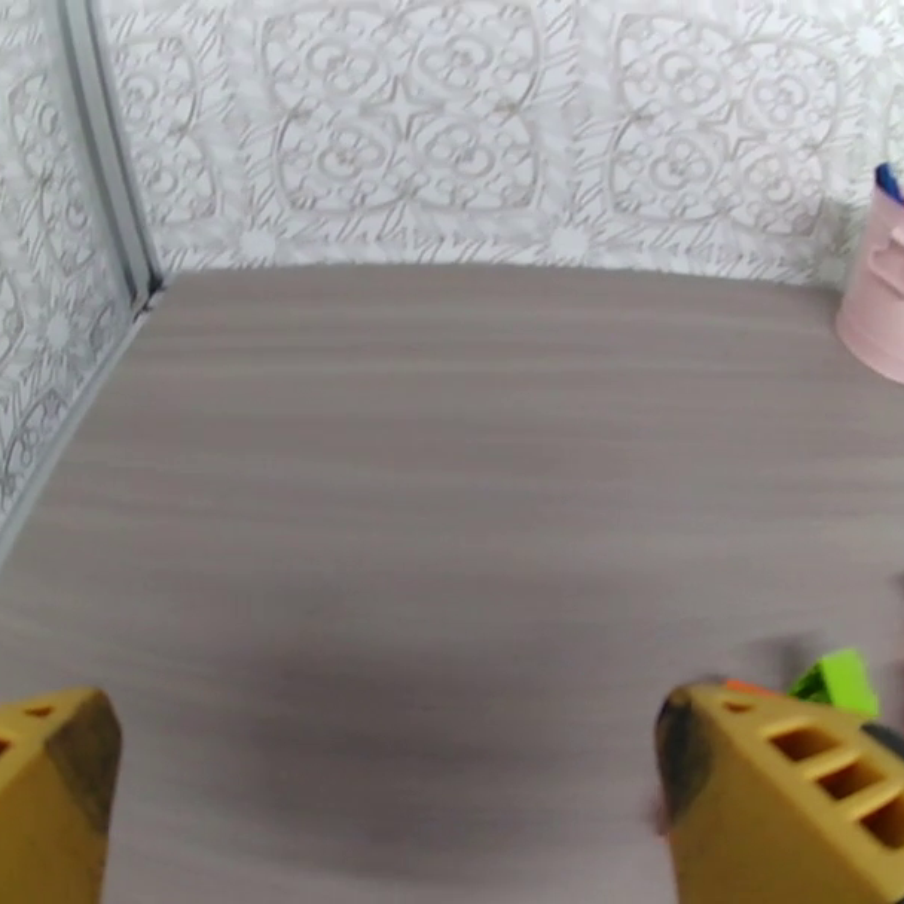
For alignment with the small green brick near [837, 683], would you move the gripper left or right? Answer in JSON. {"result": "right"}
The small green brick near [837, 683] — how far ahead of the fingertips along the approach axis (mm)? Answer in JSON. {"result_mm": 40}
